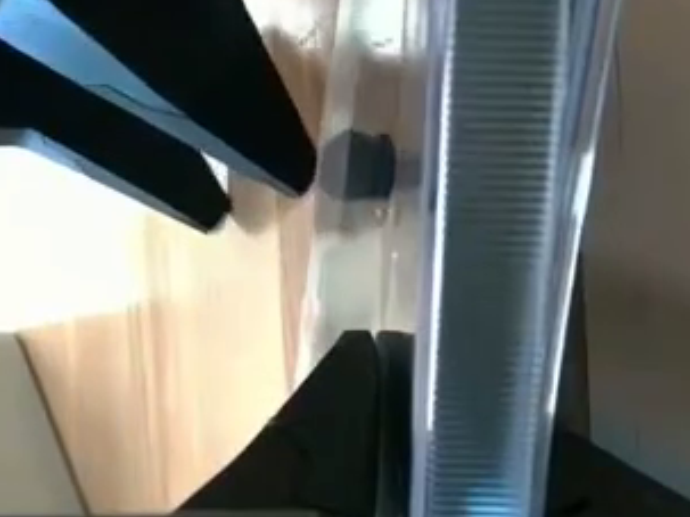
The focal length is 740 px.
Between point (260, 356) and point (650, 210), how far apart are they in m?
0.12

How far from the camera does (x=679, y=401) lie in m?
0.13

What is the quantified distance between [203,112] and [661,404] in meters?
0.11

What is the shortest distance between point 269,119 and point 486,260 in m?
0.12

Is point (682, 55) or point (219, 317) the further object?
point (219, 317)

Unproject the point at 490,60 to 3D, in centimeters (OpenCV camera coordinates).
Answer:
(1.2, -1.6, 6.0)

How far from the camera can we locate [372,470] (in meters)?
0.07

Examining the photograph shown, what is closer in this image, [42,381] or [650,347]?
[650,347]

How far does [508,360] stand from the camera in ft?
0.21

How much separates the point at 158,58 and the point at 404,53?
55 mm

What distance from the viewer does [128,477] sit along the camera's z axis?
27.4cm

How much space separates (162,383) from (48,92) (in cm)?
10.8

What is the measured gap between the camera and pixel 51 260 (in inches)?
12.28

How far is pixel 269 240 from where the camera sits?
210 millimetres

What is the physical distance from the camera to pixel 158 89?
153 millimetres

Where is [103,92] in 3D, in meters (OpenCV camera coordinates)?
(-0.051, -0.035, 0.155)

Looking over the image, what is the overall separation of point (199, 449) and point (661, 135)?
172mm

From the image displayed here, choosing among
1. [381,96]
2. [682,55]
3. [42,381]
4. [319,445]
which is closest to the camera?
[319,445]

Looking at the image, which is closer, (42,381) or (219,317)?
(219,317)

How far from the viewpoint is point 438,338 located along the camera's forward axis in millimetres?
63

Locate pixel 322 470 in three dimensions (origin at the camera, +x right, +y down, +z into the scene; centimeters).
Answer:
(-0.2, 1.9, 6.5)

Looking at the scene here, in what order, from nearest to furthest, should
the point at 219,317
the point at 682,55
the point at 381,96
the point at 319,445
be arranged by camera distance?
the point at 319,445, the point at 682,55, the point at 381,96, the point at 219,317

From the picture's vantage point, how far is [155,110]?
0.518ft
